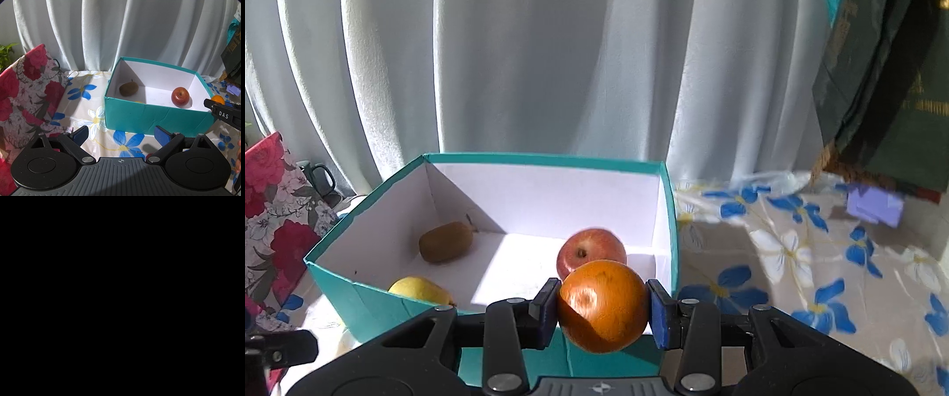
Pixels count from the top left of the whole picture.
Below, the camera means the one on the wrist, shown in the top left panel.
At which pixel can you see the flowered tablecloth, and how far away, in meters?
(93,96), 0.365 meters

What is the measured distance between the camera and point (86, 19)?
30.5 centimetres

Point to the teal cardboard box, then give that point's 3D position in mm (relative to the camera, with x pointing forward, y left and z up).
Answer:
[150,119], at (228, -63, -41)

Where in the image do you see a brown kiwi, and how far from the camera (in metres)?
(128, 89), 0.359 metres

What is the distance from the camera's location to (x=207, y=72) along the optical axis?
521 millimetres

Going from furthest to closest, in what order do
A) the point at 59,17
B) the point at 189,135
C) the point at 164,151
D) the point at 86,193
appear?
the point at 59,17
the point at 189,135
the point at 164,151
the point at 86,193

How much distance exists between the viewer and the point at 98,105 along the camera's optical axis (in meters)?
0.33

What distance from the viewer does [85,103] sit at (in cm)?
34.1

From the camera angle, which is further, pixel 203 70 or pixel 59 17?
pixel 203 70

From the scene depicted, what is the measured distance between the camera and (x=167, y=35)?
15.61 inches

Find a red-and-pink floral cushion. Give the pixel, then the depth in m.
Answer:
(25,93), 0.224 m

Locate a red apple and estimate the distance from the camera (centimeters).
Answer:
(180, 96), 32.3 centimeters

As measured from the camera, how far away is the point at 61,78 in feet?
1.21

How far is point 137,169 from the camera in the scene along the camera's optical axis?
5.3cm

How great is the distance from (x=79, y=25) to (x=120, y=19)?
163 mm

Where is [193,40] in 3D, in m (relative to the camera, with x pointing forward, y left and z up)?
(0.394, -0.341, 0.278)

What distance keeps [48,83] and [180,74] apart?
0.45 metres

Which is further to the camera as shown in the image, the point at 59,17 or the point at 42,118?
the point at 59,17

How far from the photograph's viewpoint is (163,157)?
0.06 metres

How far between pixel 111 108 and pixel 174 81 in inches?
11.07

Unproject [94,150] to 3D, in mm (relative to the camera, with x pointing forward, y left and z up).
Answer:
(234, 60, -116)

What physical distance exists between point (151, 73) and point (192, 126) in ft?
0.74
